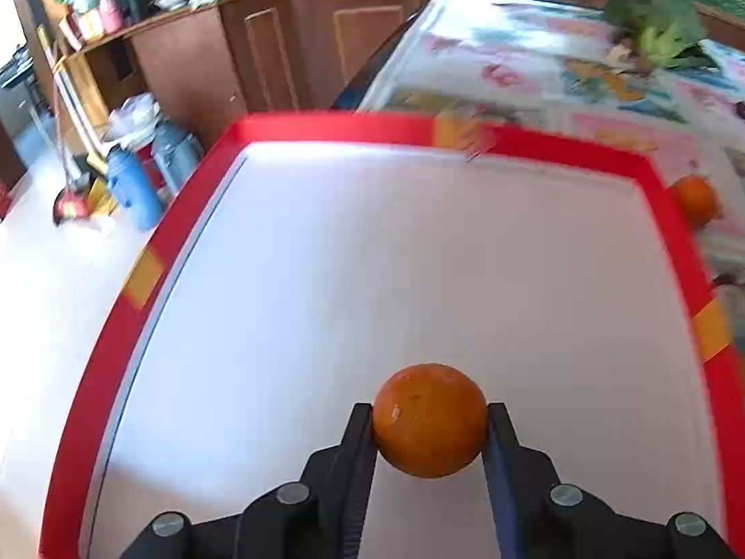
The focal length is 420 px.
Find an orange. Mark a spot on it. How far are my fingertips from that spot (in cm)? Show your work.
Where the fingertips would meet: pixel (425, 420), depth ≈ 13.1 cm
Orange: pixel (429, 417), depth ≈ 10.3 cm
Ahead = object depth - fingertip depth = 10.3 - 13.1 = -2.8 cm
Right of the fingertips ≈ 0.1 cm
Down from the fingertips ≈ -0.8 cm
Straight-line distance = √(ahead² + right² + down²) = √((-2.8)² + 0.1² + (-0.8)²) = 2.9 cm
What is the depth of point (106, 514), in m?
0.118
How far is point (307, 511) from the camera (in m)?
0.072
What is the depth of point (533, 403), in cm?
15.4
